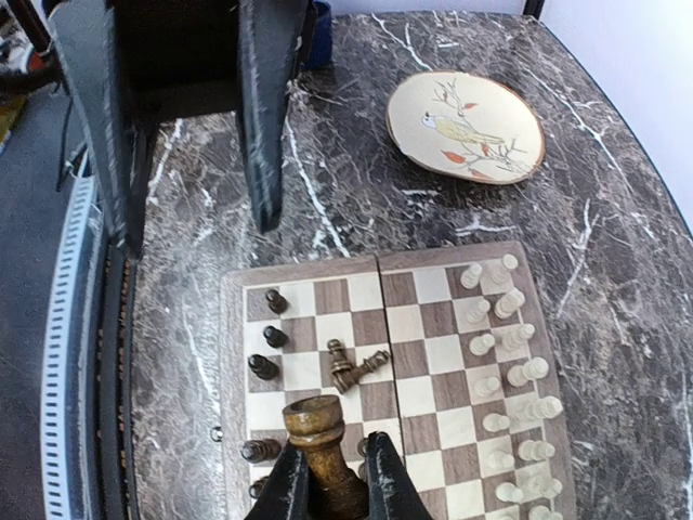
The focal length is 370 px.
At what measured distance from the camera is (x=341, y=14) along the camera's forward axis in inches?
22.63

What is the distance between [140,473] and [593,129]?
700 millimetres

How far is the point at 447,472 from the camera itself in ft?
0.810

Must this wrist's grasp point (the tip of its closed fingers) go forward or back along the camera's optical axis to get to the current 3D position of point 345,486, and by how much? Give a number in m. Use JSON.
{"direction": "back", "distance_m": 0.022}

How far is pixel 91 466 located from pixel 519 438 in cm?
39.4

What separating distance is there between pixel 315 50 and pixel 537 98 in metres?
0.333

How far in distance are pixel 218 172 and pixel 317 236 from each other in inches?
5.99

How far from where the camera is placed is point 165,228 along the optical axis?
387 millimetres

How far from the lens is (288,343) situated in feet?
0.985

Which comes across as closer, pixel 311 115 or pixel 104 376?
pixel 104 376

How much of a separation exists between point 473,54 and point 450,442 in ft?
1.808

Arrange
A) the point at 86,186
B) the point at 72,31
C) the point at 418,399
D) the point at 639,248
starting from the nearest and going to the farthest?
1. the point at 72,31
2. the point at 418,399
3. the point at 639,248
4. the point at 86,186

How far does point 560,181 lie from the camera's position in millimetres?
391

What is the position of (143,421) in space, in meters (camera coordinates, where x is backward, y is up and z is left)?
(-0.295, -0.151, 0.182)

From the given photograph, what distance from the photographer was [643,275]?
33.1cm

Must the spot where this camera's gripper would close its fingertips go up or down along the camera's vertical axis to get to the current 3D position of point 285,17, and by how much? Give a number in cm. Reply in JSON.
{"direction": "up", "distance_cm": 12.5}

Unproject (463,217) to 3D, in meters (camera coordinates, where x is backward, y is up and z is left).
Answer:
(-0.374, 0.046, -0.134)

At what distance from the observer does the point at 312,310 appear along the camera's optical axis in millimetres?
312

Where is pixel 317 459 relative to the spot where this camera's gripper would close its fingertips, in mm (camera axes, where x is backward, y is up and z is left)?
(19, 8, 5)

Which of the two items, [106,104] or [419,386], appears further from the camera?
[419,386]

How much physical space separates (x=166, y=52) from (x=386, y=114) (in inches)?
13.17

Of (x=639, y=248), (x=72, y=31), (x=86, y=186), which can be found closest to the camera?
(x=72, y=31)

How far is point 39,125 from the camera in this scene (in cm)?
50.7

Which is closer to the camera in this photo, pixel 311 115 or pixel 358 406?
pixel 358 406

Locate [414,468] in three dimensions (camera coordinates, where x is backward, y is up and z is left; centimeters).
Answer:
(-25.0, -15.9, -6.0)

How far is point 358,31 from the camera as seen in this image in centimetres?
54.3

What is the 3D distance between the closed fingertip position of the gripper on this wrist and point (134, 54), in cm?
14.5
